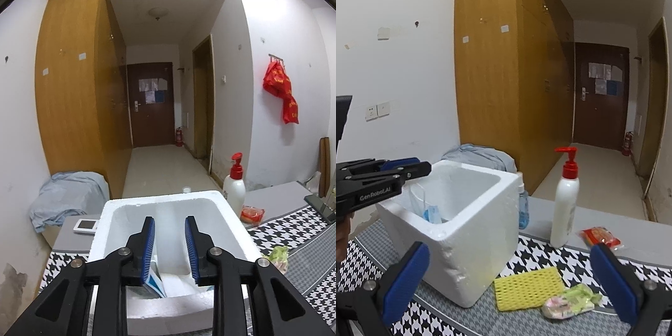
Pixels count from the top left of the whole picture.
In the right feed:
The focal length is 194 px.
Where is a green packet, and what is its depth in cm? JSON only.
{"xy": [568, 300], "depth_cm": 23.7}
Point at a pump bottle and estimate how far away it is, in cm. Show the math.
Pixel: (564, 209)
Opposite edges: (554, 197), (577, 197)
Size in the image = 577 − 554 = 23 px
Real size ≈ 4.0 cm
Distance = focal length × real size ÷ size in the image = 194 × 4.0 ÷ 23 = 33.7 cm
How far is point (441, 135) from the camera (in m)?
1.480
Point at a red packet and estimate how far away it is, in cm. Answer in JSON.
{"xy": [600, 236], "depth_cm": 36.1}
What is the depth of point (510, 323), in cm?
23.7
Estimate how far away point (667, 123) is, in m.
1.297
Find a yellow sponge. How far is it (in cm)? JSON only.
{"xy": [530, 288], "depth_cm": 27.8}
